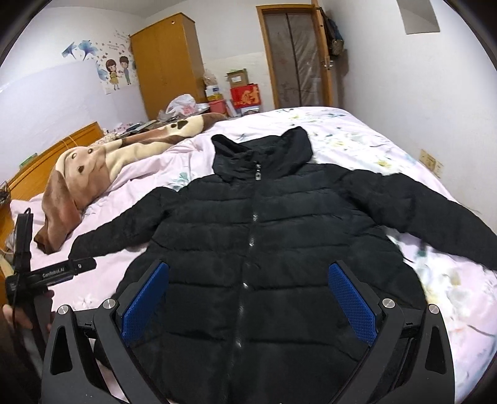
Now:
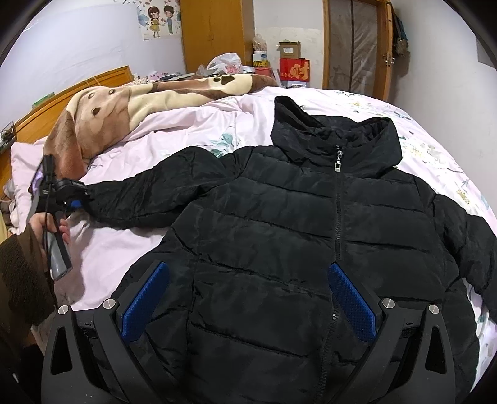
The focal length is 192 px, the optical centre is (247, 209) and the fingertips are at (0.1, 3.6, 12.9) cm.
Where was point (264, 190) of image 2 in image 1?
[206, 203]
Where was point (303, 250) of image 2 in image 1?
[232, 232]
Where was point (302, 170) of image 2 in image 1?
[231, 185]
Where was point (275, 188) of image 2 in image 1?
[213, 201]
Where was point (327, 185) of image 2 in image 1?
[248, 190]
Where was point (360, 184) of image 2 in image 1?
[275, 183]
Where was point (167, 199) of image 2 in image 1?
[146, 223]
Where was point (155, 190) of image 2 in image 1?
[138, 220]
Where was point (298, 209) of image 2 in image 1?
[228, 210]
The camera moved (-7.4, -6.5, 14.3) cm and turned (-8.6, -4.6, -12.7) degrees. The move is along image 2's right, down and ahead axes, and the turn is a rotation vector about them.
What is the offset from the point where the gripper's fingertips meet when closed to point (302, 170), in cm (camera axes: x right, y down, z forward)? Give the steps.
In image 1: (231, 185)
Lens distortion: small
Without the rotation = (231, 185) rotated by (8.6, 4.6, 12.7) degrees = (255, 154)
Parallax in x = 255 - 302 = -47 px
Pixels from centre = 255 - 247 = 8 px
Depth = (focal length * move right - pixels from centre * move ahead) / parallax = (192 * (-7.4) - 8 * 14.3) / (-47) = (-1420.8 - 114.4) / (-47) = -1535.2 / (-47) = 32.7 cm
Right of the camera ~ 9.8 cm
Down from the camera ~ -6.9 cm
From the fingertips = (right, down, depth) - fingertips = (9.8, -6.9, 32.7) - (0.1, 3.6, 12.9) = (9.7, -10.5, 19.8) cm
Would the fingertips close on that exact spot? no
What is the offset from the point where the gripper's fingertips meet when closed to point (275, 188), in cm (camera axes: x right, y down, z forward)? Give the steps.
In image 1: (213, 201)
Lens distortion: small
Without the rotation = (213, 201) rotated by (8.6, 4.6, 12.7) degrees = (234, 166)
Parallax in x = 234 - 275 = -41 px
Pixels from centre = 234 - 247 = -13 px
Depth = (focal length * move right - pixels from centre * move ahead) / parallax = (192 * (-7.4) - (-13) * 14.3) / (-41) = (-1420.8 - (-185.9)) / (-41) = -1234.9 / (-41) = 30.1 cm
Right of the camera = (x - centre x) * depth / focal length = (275 - 247) * 30.1 / 192 = 4.4 cm
Down from the camera = (y - centre y) * depth / focal length = (188 - 209) * 30.1 / 192 = -3.3 cm
From the fingertips = (right, down, depth) - fingertips = (4.4, -3.3, 30.1) - (0.1, 3.6, 12.9) = (4.3, -6.9, 17.2) cm
Would the fingertips close on that exact spot? no
